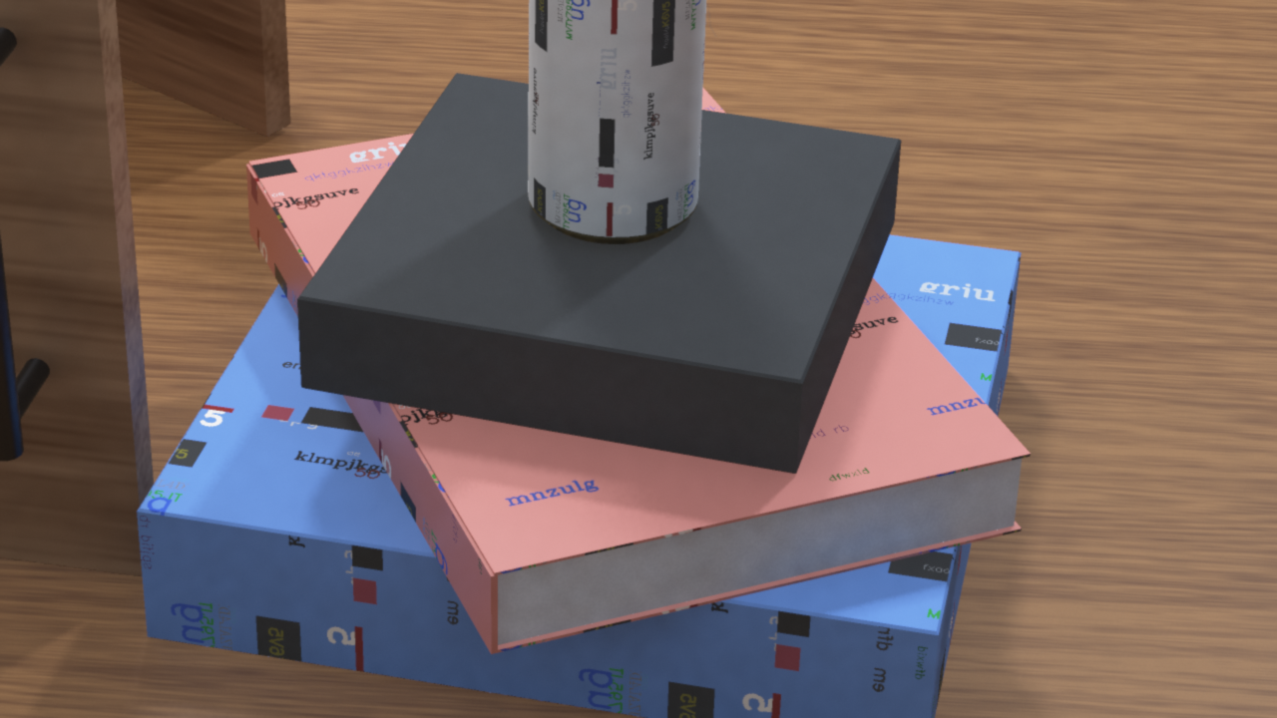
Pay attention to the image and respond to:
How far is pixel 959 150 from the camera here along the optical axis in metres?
1.18

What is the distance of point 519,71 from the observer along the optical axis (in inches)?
48.49

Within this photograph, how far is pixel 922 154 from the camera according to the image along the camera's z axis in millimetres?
1180

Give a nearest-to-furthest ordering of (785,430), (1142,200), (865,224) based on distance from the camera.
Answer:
(785,430) < (865,224) < (1142,200)

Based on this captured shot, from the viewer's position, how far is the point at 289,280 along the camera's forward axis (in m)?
0.97

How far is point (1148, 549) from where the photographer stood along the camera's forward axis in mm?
959

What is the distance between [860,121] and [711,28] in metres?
0.10

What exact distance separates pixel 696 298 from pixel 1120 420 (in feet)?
0.71

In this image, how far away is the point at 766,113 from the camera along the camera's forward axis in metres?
1.21

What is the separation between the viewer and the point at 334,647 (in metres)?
0.89

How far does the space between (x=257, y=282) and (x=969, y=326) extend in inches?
10.77

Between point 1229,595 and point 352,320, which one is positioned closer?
point 352,320

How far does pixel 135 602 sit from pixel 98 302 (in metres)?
0.10

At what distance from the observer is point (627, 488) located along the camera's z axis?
84.7 centimetres

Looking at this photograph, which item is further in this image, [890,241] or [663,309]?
[890,241]

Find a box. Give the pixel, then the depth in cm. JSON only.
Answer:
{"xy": [604, 319], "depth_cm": 86.1}

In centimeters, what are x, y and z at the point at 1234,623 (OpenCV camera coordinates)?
(18.9, 8.4, 92.7)

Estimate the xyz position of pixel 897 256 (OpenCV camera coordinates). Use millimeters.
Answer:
(90, -35, 1016)
